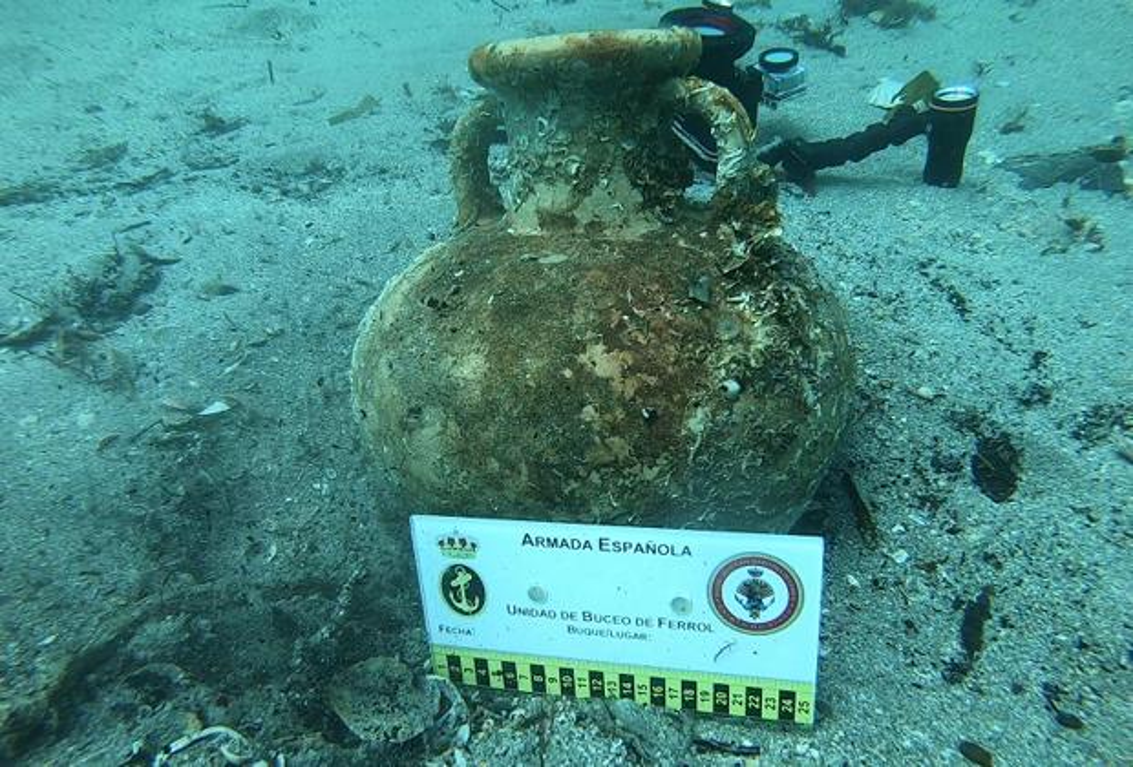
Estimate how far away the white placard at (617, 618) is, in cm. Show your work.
Opposite edges: (420, 605), (819, 628)
Real span: about 25.4 cm
Span in the image = sqrt((819 - 420)^2 + (628 - 605)^2) = 400 px
Focal length: about 800 px
Distance = focal length * real span / span in the image = 800 * 25.4 / 400 = 50.8 cm
